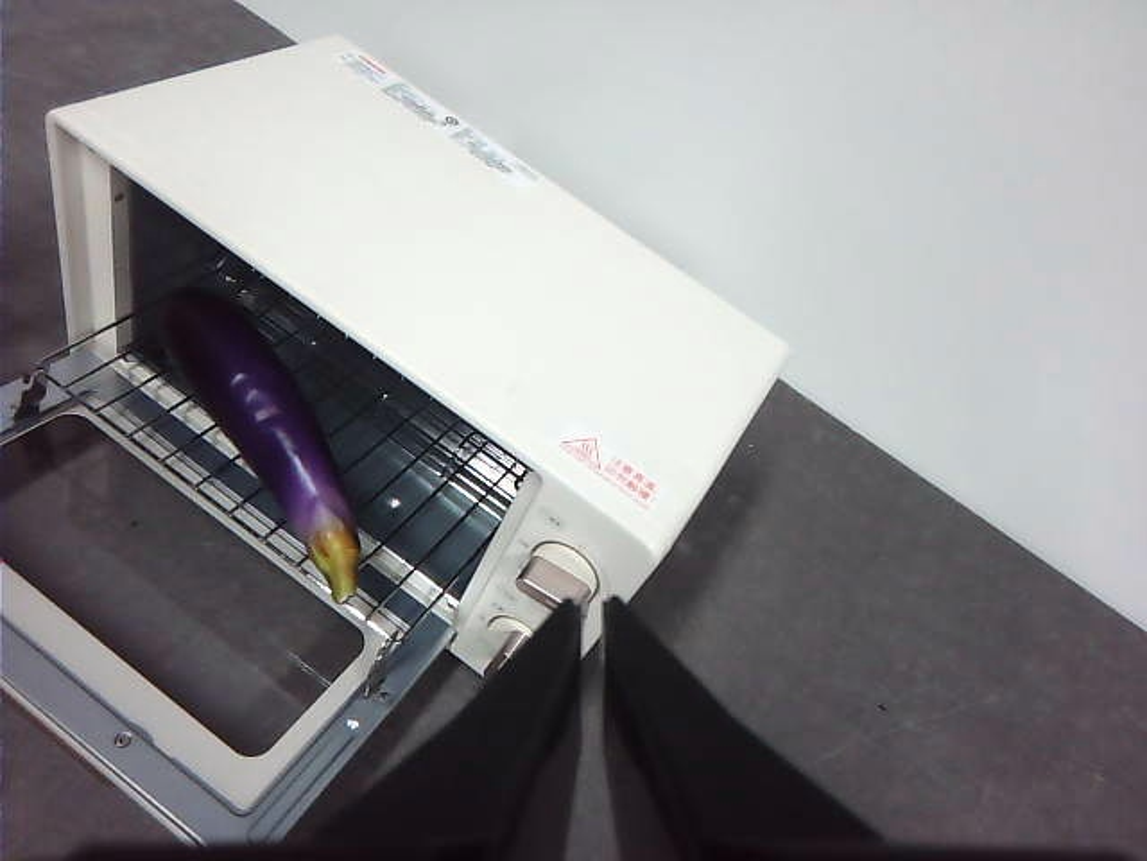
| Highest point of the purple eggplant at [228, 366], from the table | 5.0 inches |
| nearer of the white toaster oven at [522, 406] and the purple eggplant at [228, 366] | The white toaster oven |
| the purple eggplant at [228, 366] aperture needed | 1.6 inches |
